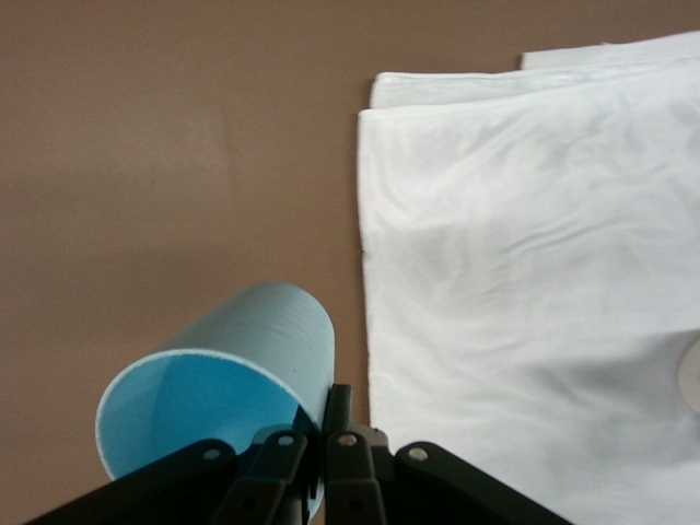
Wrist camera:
Input: depth check: the spot at (38,253) vs the blue cup at (219,373), which is farther
Answer in a sentence.
Output: I think the spot at (38,253).
Input: What's the z-distance of the spot at (263,409) from the camera? Answer in mm. Roughly is fine. Answer in a sentence.
Output: The camera is 199 millimetres from the spot at (263,409).
Input: How far away does the spot at (92,404) sit from the point where this was shot? Answer in mm. Roughly is fine. Tell me briefly.
Output: 422 millimetres.
Input: How far away does the spot at (100,391) sit from the point where this was shot? Answer in mm. Roughly is fine. Answer in a sentence.
Output: The camera is 418 millimetres from the spot at (100,391).
Input: Of the spot at (576,376) and the spot at (614,108), which lies nearer to the camera? Answer in a sentence.
Output: The spot at (614,108) is in front.
Input: distance from camera to the spot at (527,168)? Answer in mm. Roughly is fine. Tell me briefly.
Output: Looks like 344 millimetres.
Input: How distant is the spot at (614,108) from the blue cup at (219,373)? Answer in mm. Roughly is fine. Tell me briefly.
Output: About 344 millimetres.
Input: how far apart the spot at (527,168) and the spot at (576,376)
Answer in mm. Roughly is fine. Tell me briefly.
Output: Just about 197 millimetres.
